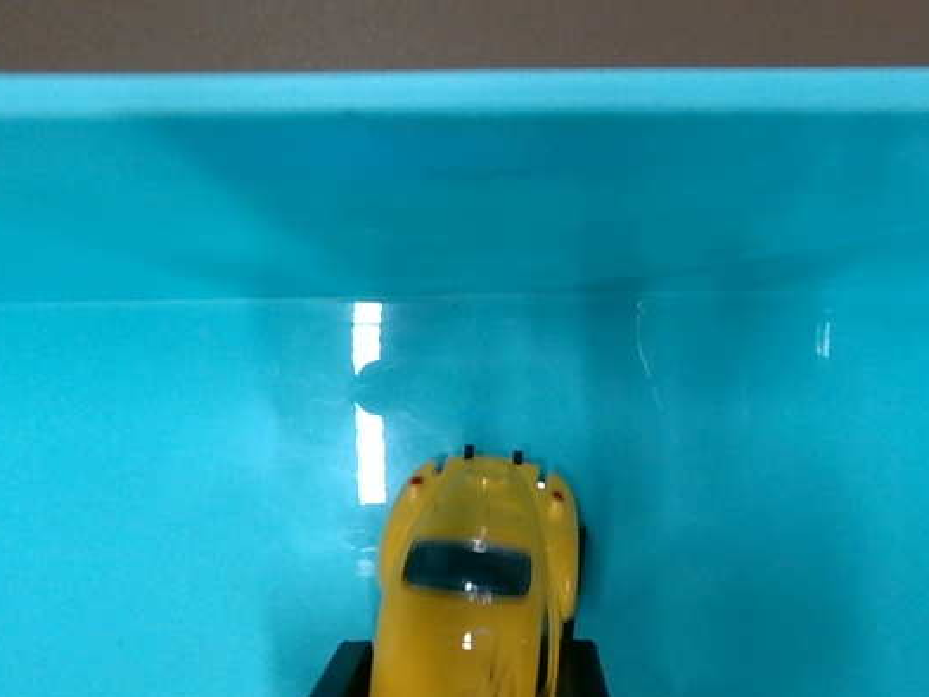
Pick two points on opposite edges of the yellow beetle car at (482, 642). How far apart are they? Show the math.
Real size ≈ 3.9 cm
Edges: (376, 635), (559, 648)
Size in pixels = √((559 - 376)² + (648 - 635)²) = 183 px
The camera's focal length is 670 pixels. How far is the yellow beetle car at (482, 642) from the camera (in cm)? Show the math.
Depth = focal length × real size / size in pixels = 670 × 3.9 / 183 = 14.3 cm
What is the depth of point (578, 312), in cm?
16.9
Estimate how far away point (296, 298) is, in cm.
16.8
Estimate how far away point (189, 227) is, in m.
0.113
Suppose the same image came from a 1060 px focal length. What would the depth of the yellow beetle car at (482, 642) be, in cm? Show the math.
Depth = focal length × real size / size in pixels = 1060 × 3.9 / 183 = 22.6 cm
